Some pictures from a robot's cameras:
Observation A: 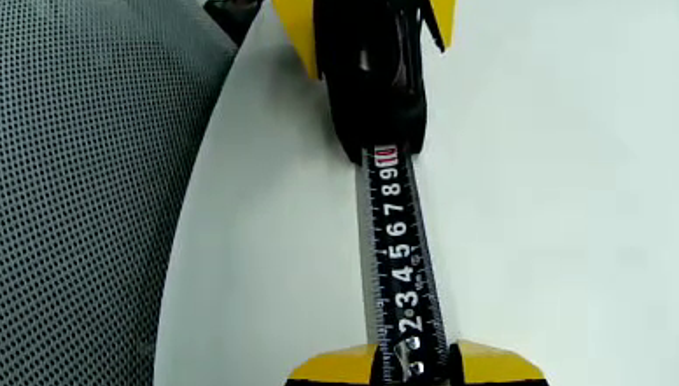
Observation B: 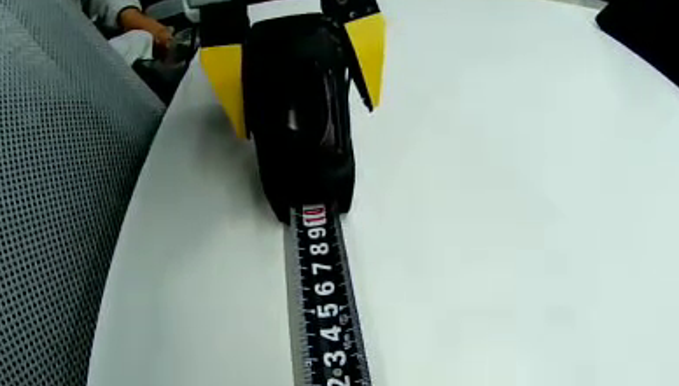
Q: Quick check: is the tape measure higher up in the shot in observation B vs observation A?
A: No
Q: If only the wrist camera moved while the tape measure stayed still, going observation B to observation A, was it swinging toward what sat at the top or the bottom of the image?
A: The bottom
